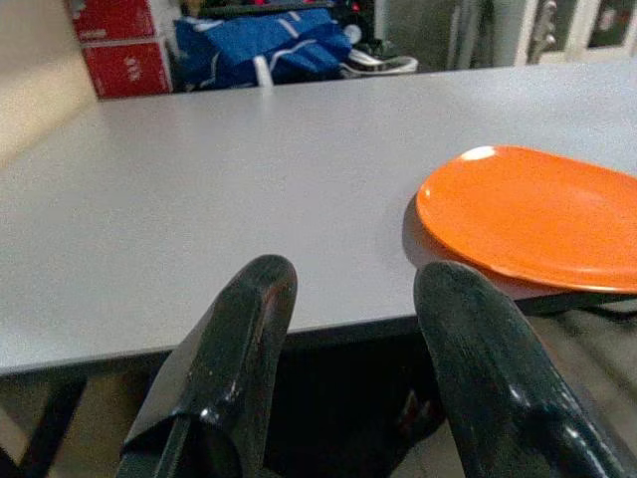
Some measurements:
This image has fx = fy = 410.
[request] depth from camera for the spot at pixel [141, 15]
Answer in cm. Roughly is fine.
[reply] approx. 79cm
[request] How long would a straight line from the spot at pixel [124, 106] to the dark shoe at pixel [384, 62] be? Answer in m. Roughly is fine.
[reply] approx. 0.57m
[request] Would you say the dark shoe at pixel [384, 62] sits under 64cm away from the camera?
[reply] no
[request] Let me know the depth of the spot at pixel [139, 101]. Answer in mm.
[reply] approx. 788mm
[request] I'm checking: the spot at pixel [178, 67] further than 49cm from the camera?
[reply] yes
